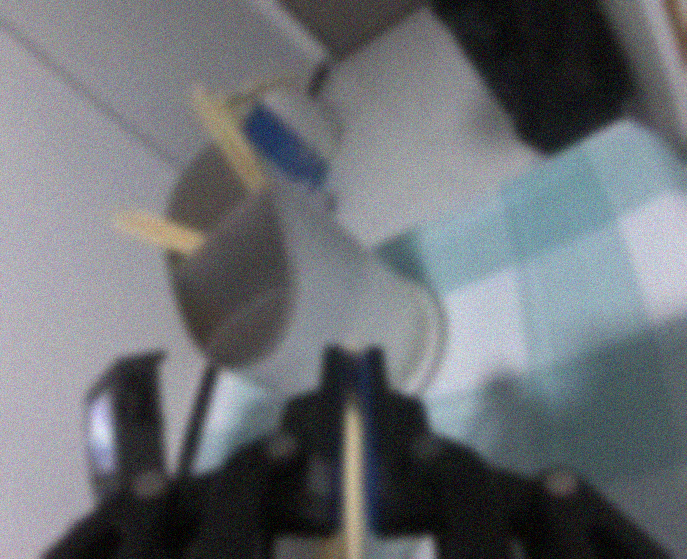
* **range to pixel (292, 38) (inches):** 90
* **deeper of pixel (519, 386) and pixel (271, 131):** pixel (271, 131)
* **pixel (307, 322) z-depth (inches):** 8
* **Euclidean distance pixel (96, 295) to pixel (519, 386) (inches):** 47
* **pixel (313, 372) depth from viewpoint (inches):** 9
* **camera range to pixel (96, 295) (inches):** 43
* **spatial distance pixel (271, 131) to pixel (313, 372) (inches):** 53
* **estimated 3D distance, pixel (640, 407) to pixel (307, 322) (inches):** 7
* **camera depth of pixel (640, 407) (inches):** 6
